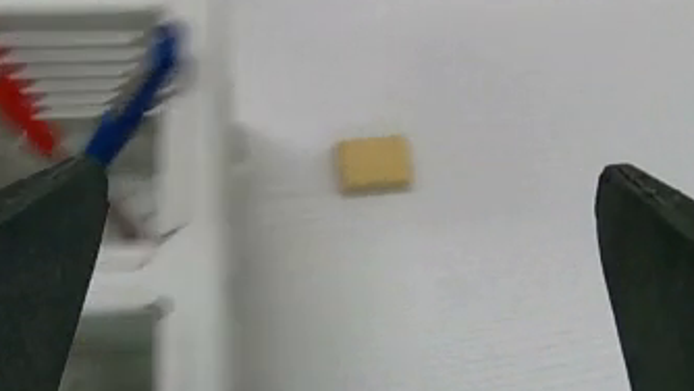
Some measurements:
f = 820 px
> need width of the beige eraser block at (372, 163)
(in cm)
Around 3.2 centimetres, I'd say.
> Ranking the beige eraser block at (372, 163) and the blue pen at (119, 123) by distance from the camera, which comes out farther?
The beige eraser block is the more distant one.
